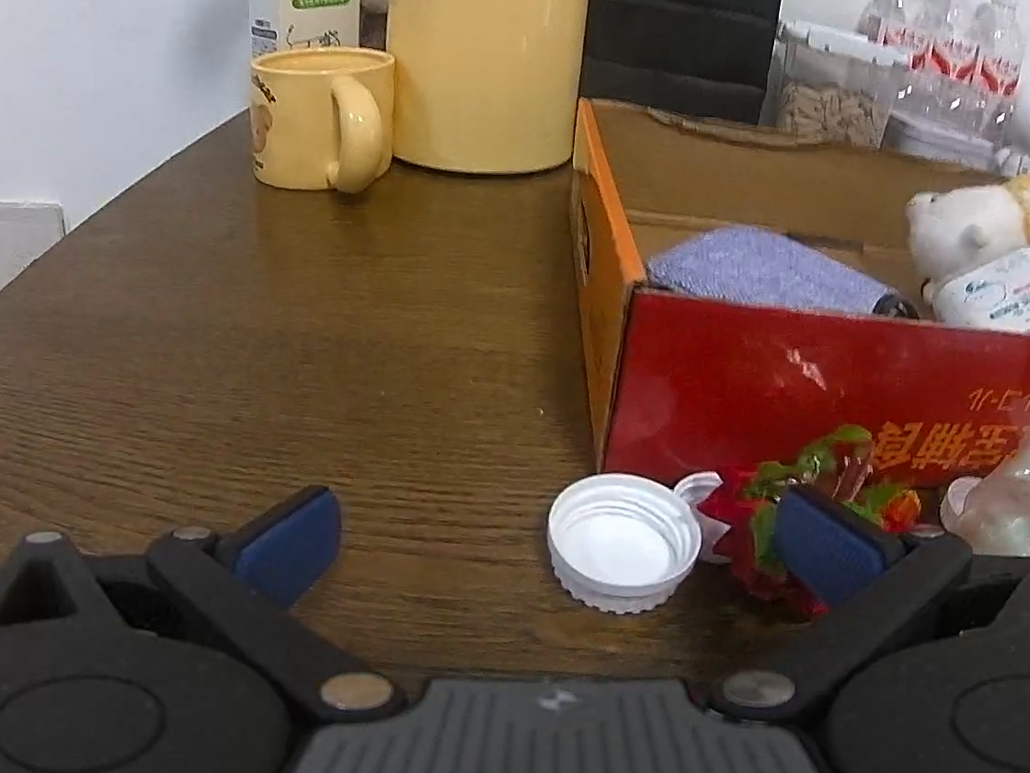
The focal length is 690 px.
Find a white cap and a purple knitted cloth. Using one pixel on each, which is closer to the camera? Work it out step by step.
White cap: pixel (623, 539), depth ~ 17.1 cm
Purple knitted cloth: pixel (746, 265), depth ~ 26.9 cm
Compare the depths: 17.1 < 26.9
Answer: white cap
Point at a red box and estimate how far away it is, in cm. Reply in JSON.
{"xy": [694, 386], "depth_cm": 18.6}
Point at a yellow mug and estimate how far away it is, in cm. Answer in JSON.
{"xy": [322, 107], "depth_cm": 36.7}
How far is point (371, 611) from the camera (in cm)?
16.2
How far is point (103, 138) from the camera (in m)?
0.672
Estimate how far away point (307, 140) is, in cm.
37.8
